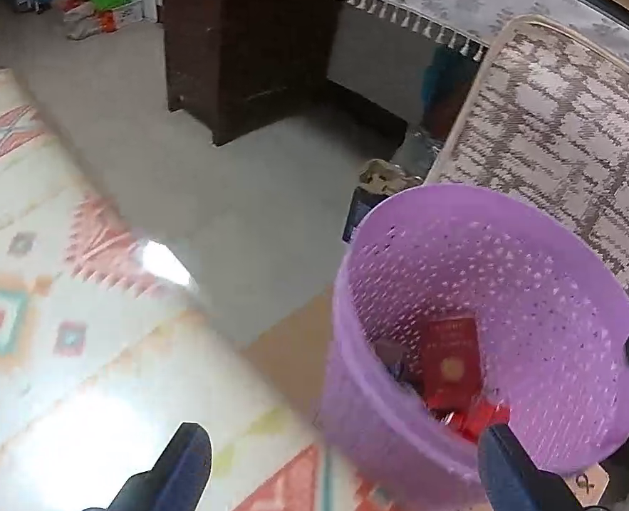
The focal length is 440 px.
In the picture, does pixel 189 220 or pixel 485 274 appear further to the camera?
pixel 189 220

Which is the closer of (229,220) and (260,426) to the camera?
(260,426)

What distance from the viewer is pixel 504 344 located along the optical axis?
1.202 feet

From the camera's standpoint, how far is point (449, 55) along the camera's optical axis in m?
1.048

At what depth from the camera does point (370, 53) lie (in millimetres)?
1539

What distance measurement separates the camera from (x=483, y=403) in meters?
0.364

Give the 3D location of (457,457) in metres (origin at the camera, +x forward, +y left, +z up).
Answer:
(0.175, -0.064, -0.090)

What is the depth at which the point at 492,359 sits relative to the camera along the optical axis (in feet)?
1.234

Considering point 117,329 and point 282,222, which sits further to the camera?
point 282,222

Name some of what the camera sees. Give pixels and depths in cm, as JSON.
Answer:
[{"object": "red packet", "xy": [450, 356], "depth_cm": 36.7}, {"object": "purple bin", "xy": [349, 296], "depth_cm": 21.4}]

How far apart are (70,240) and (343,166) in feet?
4.523

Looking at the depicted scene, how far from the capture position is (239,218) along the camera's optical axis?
1.339m

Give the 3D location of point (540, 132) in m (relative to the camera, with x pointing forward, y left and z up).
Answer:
(0.406, -0.233, 0.137)

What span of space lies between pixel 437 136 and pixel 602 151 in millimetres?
770

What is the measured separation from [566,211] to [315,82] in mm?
1474

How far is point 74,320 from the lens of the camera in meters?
0.214

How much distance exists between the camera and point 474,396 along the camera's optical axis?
0.361m

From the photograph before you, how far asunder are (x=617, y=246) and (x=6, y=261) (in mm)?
540
